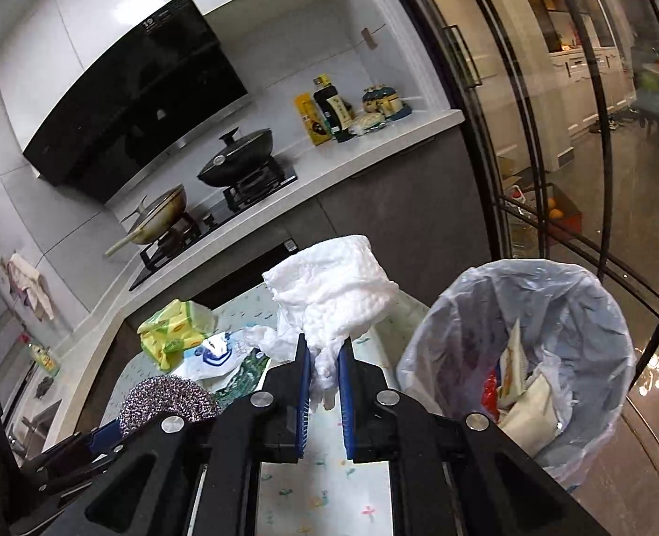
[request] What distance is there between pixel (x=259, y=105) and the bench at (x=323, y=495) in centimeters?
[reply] Around 132.8 centimetres
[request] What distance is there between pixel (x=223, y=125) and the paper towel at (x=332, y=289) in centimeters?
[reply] Around 127.9 centimetres
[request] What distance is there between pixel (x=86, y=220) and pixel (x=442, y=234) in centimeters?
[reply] Around 148.2 centimetres
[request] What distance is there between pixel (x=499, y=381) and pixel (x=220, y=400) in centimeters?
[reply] Around 37.5 centimetres
